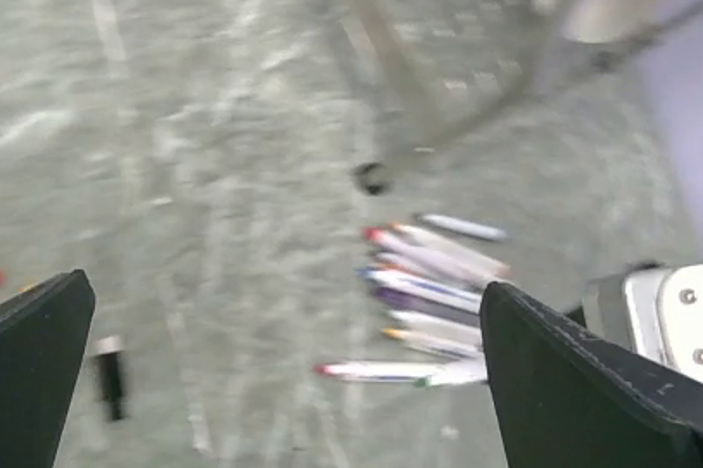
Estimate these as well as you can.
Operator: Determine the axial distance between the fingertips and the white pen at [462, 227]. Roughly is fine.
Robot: 238 millimeters
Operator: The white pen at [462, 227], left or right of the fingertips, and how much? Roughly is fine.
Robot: Right: 116 millimeters
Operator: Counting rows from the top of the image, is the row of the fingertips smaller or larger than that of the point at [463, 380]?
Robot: Smaller
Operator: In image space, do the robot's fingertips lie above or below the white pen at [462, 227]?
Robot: Below
